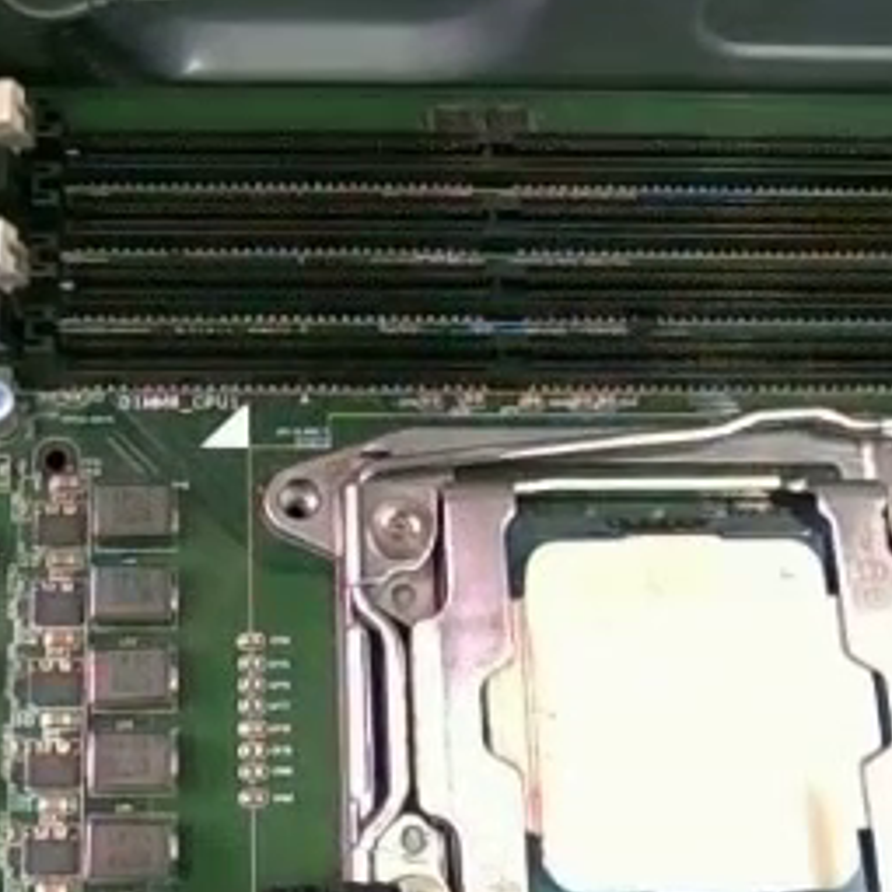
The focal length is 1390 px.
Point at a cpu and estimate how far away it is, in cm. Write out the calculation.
Position in the image: (694, 732)
Edges: (526, 717), (876, 717)
Size in the image = 876 - 526 = 350 px
Actual size ≈ 4.4 cm
Distance = focal length * actual size / size in the image = 1390 * 4.4 / 350 = 17.5 cm
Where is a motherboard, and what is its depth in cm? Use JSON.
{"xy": [183, 592], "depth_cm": 18.2}
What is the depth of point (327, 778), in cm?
17.6
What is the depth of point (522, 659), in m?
0.175
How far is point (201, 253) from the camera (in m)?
0.196
